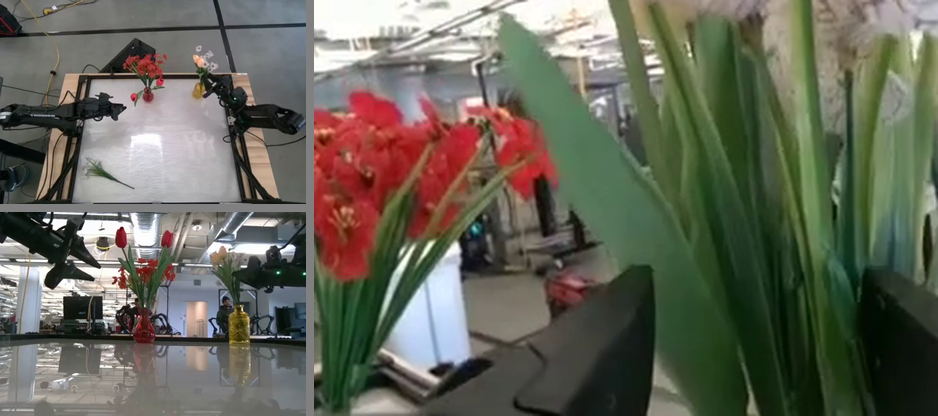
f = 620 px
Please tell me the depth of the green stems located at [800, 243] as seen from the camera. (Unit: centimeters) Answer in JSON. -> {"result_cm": 11.1}
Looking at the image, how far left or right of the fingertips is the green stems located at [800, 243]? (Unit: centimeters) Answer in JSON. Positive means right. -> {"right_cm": 0.7}
